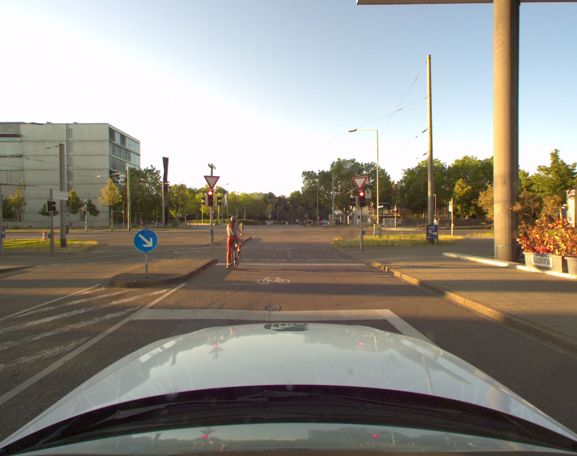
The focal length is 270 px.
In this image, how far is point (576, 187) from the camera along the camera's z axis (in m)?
24.7

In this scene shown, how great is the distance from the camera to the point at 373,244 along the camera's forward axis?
55.3ft

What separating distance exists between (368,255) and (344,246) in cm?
415

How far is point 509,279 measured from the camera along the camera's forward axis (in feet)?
21.7

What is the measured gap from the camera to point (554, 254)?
24.0 feet

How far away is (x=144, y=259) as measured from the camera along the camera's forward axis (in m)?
11.5

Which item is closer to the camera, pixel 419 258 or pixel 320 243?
pixel 419 258

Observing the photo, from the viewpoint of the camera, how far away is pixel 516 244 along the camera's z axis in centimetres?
951

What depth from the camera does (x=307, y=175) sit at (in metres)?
66.3

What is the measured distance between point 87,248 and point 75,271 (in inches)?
347

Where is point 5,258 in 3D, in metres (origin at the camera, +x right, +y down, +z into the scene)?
(-13.94, 1.46, 12.98)

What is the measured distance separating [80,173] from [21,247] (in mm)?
63251

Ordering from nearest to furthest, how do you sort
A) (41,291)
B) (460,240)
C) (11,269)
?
(41,291)
(11,269)
(460,240)

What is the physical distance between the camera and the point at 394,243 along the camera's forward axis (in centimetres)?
1698

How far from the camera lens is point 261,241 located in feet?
65.7

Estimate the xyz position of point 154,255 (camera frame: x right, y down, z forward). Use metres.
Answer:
(-6.52, 1.32, 13.00)

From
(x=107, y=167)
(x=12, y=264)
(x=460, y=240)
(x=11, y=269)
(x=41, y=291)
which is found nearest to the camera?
(x=41, y=291)

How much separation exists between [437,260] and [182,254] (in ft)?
36.4

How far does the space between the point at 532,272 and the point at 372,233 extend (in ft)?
73.6

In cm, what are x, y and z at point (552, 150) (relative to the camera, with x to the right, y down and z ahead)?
(2232, -646, 2324)

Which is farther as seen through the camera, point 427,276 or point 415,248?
point 415,248

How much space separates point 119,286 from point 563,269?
11.0 metres

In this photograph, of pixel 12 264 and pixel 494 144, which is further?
pixel 12 264
